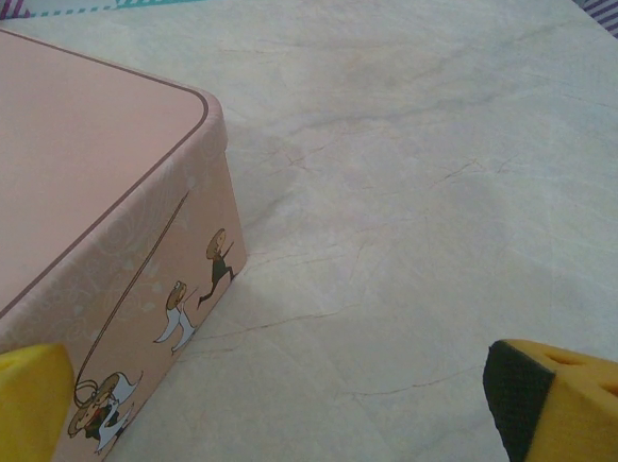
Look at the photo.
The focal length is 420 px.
Only counting the approach direction, the pink box seen at (54, 219) is forward of the fingertip plane by 2.6 centimeters.
The end effector points straight at the pink box seen at (54, 219) after shifting 5.7 centimeters left and 2.3 centimeters up.
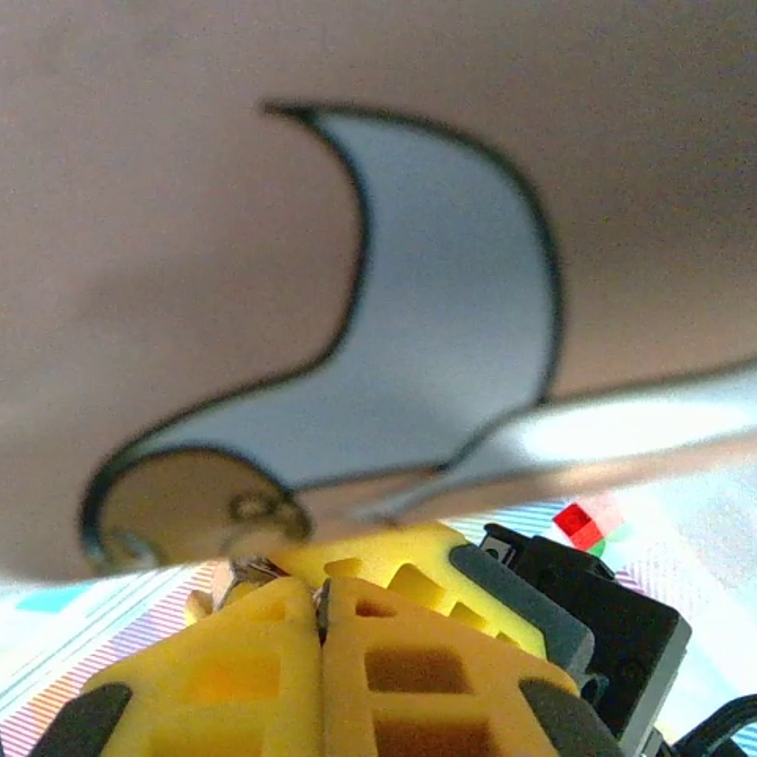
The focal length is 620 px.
The end effector points straight at the key seen at (320, 612) after shifting 0.0 centimeters left and 1.2 centimeters up.
